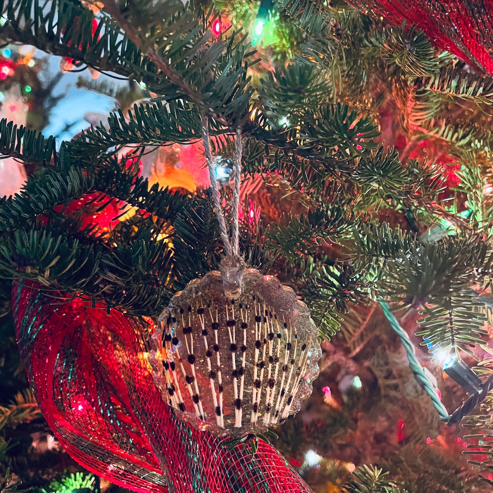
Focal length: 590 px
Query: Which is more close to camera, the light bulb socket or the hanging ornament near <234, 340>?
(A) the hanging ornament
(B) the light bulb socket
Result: (A) the hanging ornament
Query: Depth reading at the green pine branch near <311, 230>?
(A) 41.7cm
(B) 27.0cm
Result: (B) 27.0cm
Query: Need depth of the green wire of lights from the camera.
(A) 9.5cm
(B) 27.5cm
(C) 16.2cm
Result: (B) 27.5cm
